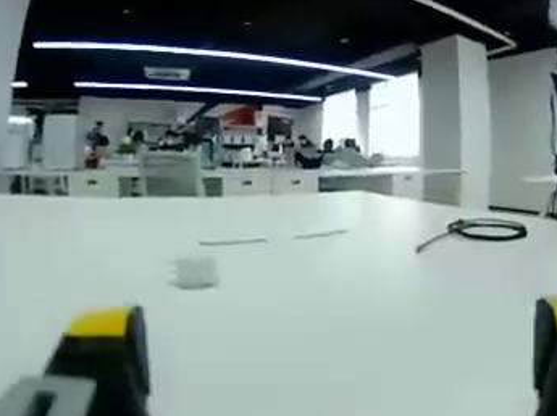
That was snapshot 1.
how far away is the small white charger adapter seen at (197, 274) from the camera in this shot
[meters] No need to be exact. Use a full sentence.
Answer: The depth of the small white charger adapter seen at (197, 274) is 0.41 metres.
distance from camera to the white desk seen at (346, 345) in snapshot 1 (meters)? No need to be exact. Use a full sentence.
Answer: The range from the camera to the white desk seen at (346, 345) in snapshot 1 is 0.27 metres.
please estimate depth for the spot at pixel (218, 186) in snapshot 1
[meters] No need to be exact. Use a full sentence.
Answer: The estimated depth of the spot at pixel (218, 186) in snapshot 1 from the camera is 2.70 metres.
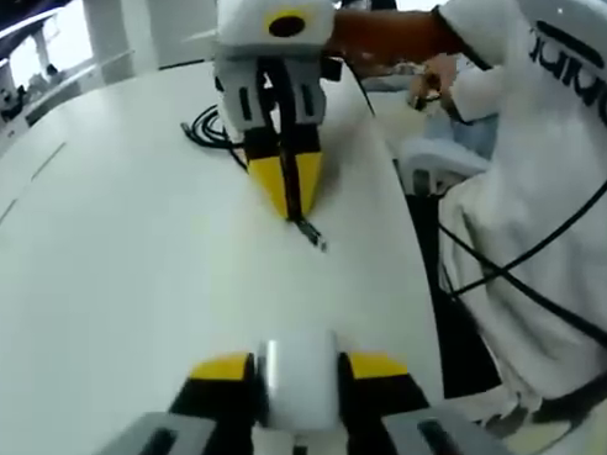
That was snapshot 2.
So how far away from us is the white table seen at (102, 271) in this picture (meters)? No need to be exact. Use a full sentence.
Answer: The distance from the camera to the white table seen at (102, 271) is 0.16 metres.
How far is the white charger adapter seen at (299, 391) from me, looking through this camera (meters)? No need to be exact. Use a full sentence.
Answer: Looking through the camera, the white charger adapter seen at (299, 391) is about 0.08 metres away.
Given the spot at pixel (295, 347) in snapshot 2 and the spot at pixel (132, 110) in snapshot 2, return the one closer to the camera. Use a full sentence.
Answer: Looking at the spot at pixel (295, 347) in snapshot 2 and the spot at pixel (132, 110) in snapshot 2, what sits nearer the lens is the spot at pixel (295, 347) in snapshot 2.
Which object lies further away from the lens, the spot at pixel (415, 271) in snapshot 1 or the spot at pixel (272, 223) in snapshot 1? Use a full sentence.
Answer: As for the spot at pixel (415, 271) in snapshot 1 and the spot at pixel (272, 223) in snapshot 1, the farther away is the spot at pixel (272, 223) in snapshot 1.
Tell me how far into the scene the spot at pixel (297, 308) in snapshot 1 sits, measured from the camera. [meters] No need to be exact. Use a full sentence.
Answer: Measured from the camera, the spot at pixel (297, 308) in snapshot 1 is 0.35 metres away.
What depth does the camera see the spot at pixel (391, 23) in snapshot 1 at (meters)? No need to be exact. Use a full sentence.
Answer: The camera is separated from the spot at pixel (391, 23) in snapshot 1 by 3.99 metres.
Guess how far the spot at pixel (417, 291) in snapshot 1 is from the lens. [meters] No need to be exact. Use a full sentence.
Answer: The spot at pixel (417, 291) in snapshot 1 appears at a camera distance of 0.37 metres.
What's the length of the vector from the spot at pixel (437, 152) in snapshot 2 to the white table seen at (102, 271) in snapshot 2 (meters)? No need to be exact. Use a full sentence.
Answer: The actual distance between the spot at pixel (437, 152) in snapshot 2 and the white table seen at (102, 271) in snapshot 2 is close to 0.54 metres.
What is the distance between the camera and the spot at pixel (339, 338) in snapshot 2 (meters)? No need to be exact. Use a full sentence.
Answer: Relative to the camera, the spot at pixel (339, 338) in snapshot 2 sits at a depth of 0.14 metres.
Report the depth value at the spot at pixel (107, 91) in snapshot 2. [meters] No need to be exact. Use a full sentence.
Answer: The spot at pixel (107, 91) in snapshot 2 sits 0.59 metres from the camera.
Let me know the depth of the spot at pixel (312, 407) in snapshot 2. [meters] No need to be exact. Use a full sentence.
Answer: The depth of the spot at pixel (312, 407) in snapshot 2 is 0.08 metres.
